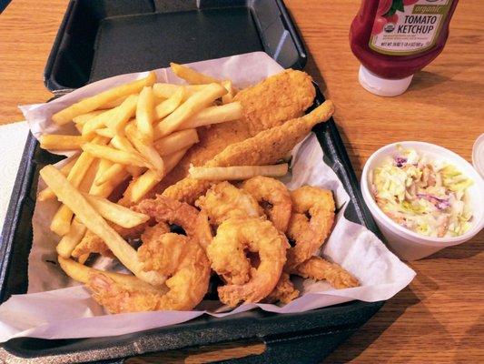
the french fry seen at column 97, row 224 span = 11 cm.
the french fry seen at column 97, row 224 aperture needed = 1 cm.
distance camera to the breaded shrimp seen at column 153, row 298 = 34 cm.
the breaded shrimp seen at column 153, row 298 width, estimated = 4 cm.
